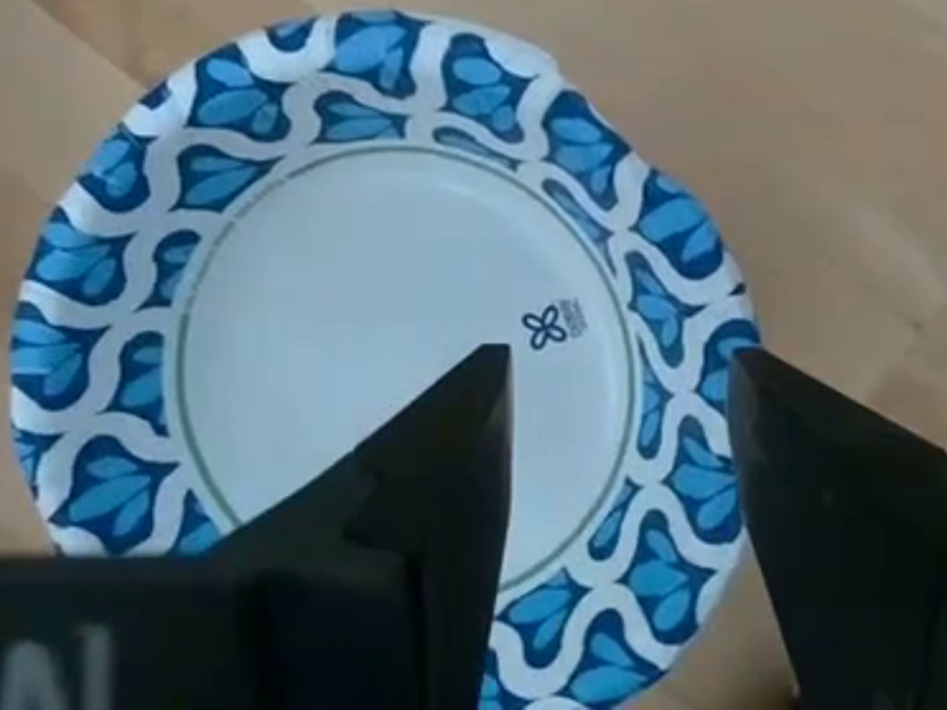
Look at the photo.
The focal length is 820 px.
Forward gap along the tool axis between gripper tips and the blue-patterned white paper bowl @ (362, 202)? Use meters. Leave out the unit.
0.106
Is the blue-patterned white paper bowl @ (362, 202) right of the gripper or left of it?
left
